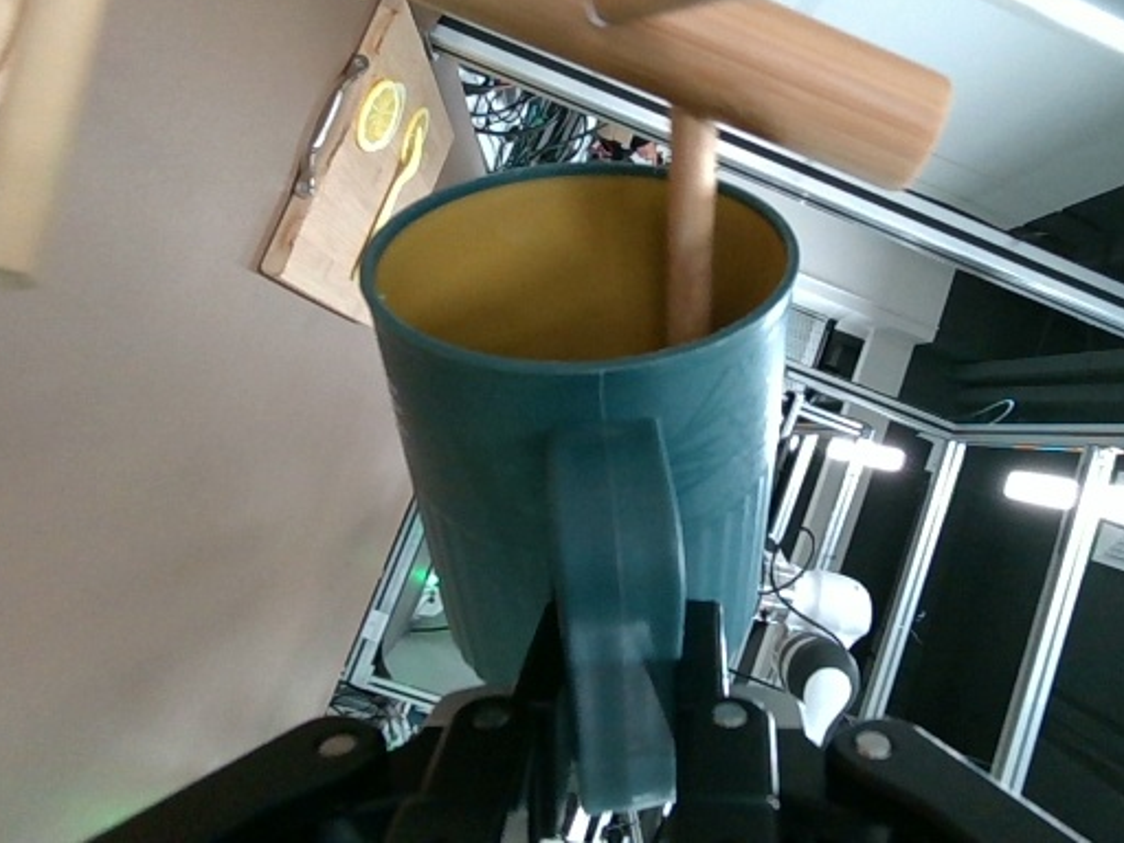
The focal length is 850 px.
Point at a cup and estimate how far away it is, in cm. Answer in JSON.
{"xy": [591, 464], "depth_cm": 12.9}
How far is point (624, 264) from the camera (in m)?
0.203
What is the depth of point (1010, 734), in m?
1.253
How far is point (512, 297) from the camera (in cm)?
19.7
